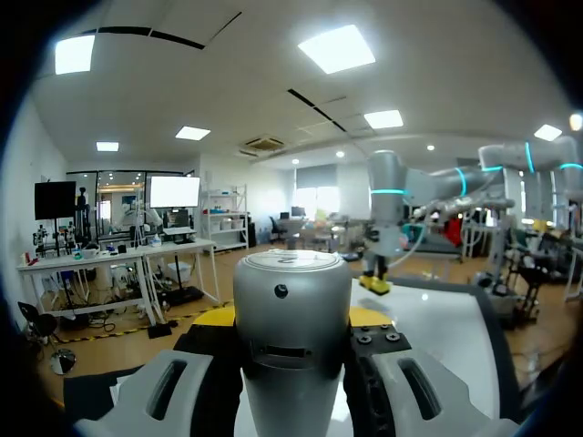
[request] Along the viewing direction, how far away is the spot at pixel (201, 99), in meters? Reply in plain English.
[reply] Measured from the camera, the spot at pixel (201, 99) is 2.03 meters away.
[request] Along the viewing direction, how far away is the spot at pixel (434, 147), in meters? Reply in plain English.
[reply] Measured from the camera, the spot at pixel (434, 147) is 3.27 meters away.
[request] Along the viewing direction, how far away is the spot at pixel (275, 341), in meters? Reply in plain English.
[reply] Measured from the camera, the spot at pixel (275, 341) is 0.07 meters away.
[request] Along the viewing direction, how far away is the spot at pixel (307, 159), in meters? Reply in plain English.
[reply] Measured from the camera, the spot at pixel (307, 159) is 5.25 meters away.
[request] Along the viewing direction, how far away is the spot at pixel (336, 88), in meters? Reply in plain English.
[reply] Measured from the camera, the spot at pixel (336, 88) is 2.00 meters away.
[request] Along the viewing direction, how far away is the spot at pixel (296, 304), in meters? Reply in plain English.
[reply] Measured from the camera, the spot at pixel (296, 304) is 0.07 meters away.
